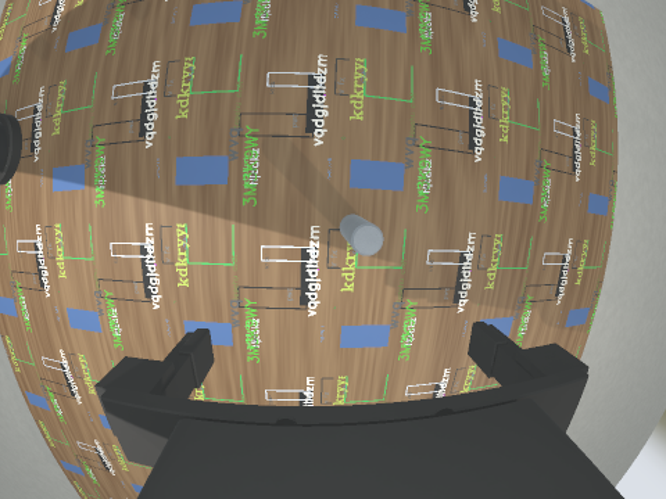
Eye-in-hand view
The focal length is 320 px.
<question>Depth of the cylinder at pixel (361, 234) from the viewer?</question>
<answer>22.4 cm</answer>
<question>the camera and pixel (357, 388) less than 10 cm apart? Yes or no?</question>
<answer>no</answer>
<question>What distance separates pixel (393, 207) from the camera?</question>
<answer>29.1 cm</answer>
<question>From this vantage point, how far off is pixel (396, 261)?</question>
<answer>30.3 cm</answer>
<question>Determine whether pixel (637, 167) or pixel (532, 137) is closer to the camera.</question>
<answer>pixel (532, 137)</answer>
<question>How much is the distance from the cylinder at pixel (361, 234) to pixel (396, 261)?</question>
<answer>9.1 cm</answer>
